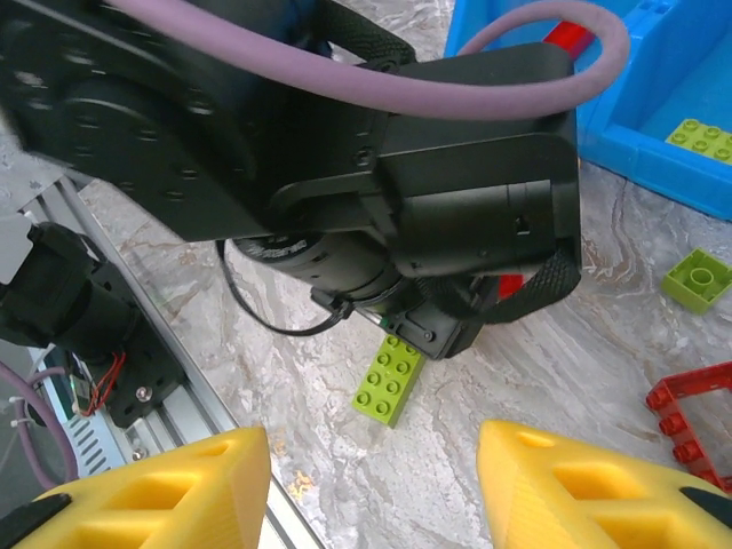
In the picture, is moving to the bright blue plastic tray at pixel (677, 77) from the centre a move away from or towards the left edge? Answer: away from
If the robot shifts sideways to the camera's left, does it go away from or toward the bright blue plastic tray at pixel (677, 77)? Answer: away from
